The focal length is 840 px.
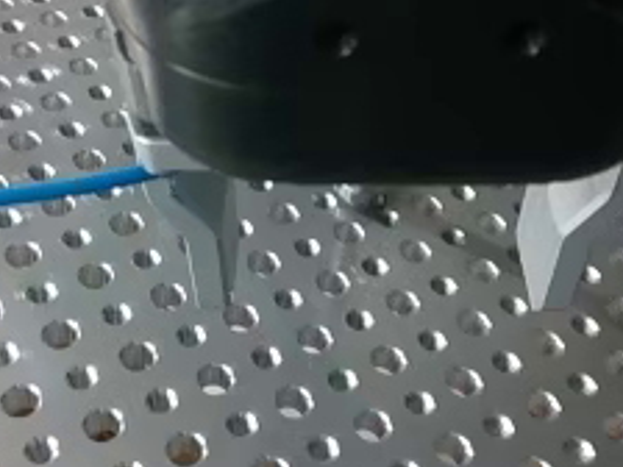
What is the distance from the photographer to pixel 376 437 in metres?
0.201

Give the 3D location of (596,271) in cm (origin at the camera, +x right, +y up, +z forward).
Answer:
(8.3, -1.1, 24.7)

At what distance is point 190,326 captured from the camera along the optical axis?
0.706ft

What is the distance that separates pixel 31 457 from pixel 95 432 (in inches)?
0.57

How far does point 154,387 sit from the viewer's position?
0.202 metres

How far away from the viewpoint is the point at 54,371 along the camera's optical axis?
0.202m

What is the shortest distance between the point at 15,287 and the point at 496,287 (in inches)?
5.08

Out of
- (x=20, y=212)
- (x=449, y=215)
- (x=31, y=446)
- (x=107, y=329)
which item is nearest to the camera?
(x=31, y=446)

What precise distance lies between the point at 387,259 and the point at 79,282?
0.276ft

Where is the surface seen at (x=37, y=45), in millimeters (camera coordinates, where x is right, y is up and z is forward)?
(-91, 62, 283)

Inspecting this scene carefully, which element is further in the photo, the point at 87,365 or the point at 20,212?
the point at 20,212

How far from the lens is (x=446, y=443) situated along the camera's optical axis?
0.203 metres

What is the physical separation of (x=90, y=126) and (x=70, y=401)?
0.096m

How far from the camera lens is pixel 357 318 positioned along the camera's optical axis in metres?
0.225

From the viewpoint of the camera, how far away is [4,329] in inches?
8.17

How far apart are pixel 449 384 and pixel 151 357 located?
0.246 feet

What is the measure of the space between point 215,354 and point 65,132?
9.5 cm

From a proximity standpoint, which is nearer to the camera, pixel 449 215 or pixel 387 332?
pixel 387 332

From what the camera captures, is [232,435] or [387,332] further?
[387,332]

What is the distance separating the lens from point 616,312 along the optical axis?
240 millimetres

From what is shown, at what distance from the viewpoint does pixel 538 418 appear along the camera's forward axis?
211mm

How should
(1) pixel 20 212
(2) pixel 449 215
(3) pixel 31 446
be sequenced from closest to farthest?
(3) pixel 31 446
(1) pixel 20 212
(2) pixel 449 215

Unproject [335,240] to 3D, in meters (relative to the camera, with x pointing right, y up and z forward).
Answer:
(0.007, -0.002, 0.241)
